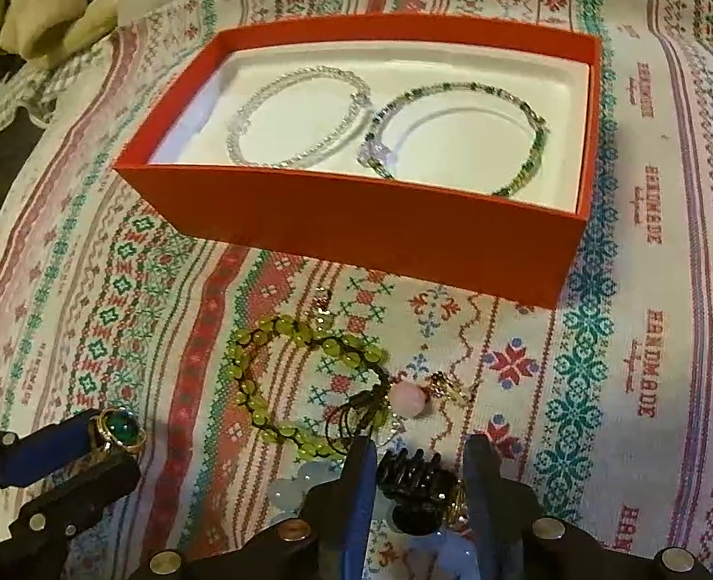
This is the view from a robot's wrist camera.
**Could you check if the spot at pixel 221,369 is closer to the camera than 7 cm? True or false?**
False

**Estimate depth: the spot at pixel 592,62. A rough figure will do.**
Approx. 13 cm

**the depth at the spot at pixel 609,165? A rough figure will do.**
Approx. 16 cm

**Estimate how far from the lens the spot at pixel 479,77 is. A rough figure will do.**
Approx. 15 cm

**Please report the distance between the lens and the spot at pixel 524,506. A rough figure will do.**
Approx. 8 cm

**From where this photo was taken, how far away is the spot at pixel 402,238? A rough figure will do.**
Approx. 13 cm

**Let me know the depth of the spot at pixel 438,511. A rough figure will do.**
Approx. 12 cm

**What's the length of the vector from the spot at pixel 221,369 to the spot at pixel 524,506? A rough figure will do.**
Approx. 13 cm

